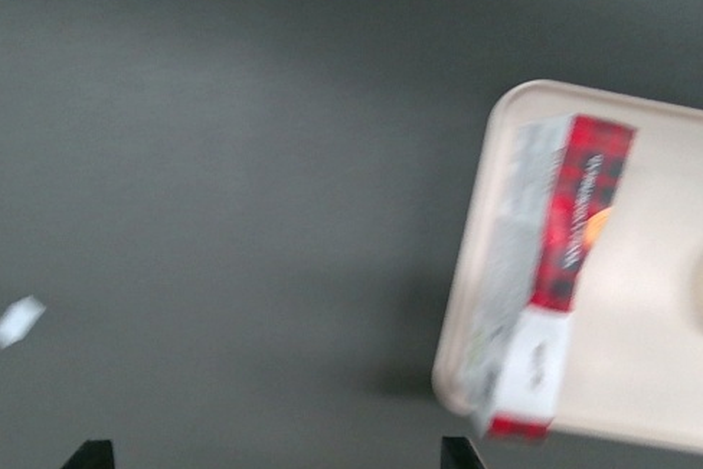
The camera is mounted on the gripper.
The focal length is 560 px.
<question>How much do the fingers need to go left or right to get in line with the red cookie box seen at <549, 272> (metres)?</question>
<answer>0.158 metres to the right</answer>
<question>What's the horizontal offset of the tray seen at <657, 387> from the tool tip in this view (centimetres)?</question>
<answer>30.2 centimetres to the right</answer>
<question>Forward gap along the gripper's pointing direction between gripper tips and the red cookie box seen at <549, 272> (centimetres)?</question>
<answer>18.5 centimetres</answer>
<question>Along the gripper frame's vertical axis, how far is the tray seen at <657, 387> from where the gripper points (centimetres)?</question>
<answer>10.1 centimetres down</answer>
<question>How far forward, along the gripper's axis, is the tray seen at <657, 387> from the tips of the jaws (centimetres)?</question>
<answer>28.8 centimetres</answer>
